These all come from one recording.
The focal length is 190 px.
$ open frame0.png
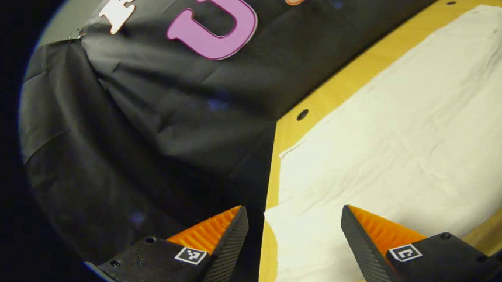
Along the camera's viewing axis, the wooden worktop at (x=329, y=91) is 534 mm out.
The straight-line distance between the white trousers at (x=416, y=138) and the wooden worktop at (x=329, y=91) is 396 mm.
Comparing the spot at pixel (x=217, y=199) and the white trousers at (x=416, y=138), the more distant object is the spot at pixel (x=217, y=199).
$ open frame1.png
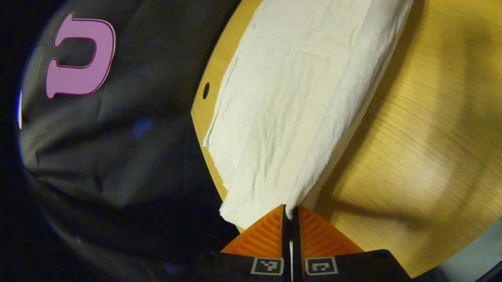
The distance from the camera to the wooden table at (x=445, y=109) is 71 mm.
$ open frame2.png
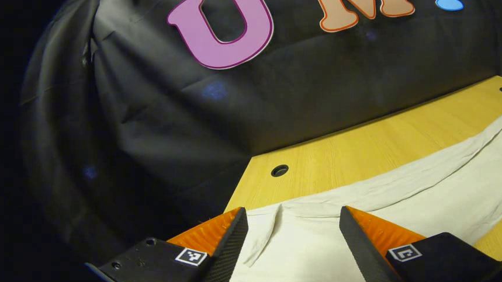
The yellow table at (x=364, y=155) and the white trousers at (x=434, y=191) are 206 mm apart.
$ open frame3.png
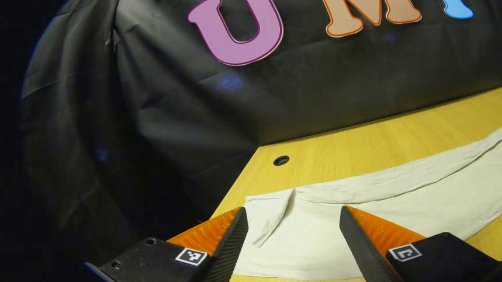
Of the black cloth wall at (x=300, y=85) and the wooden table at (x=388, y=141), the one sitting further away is the black cloth wall.
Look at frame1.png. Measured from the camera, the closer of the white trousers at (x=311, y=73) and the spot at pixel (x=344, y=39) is the spot at pixel (x=344, y=39).
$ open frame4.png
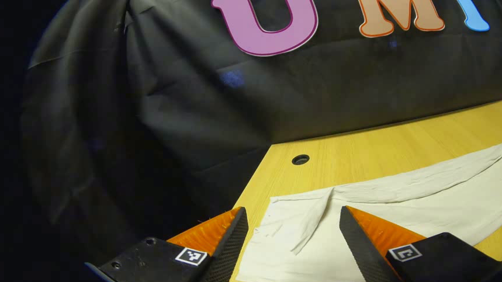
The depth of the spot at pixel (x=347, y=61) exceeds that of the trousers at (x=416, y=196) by 206 mm.
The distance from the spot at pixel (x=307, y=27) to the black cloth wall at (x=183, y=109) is 477 mm.
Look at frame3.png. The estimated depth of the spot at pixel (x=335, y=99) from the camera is 500 mm.
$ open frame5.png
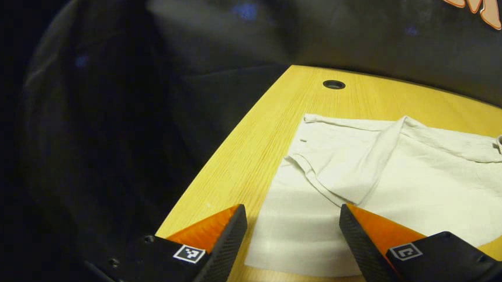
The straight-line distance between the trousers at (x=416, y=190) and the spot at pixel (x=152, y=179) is 618 mm.
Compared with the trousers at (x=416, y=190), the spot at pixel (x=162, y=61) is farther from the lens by 331 mm.
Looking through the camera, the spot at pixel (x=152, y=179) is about 514 mm away.
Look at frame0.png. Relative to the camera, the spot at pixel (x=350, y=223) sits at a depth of 107 mm.
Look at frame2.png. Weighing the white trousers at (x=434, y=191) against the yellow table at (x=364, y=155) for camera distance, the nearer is the white trousers.
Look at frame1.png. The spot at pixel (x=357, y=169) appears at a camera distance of 130 mm.
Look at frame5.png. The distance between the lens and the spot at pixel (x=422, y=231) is 99 mm.
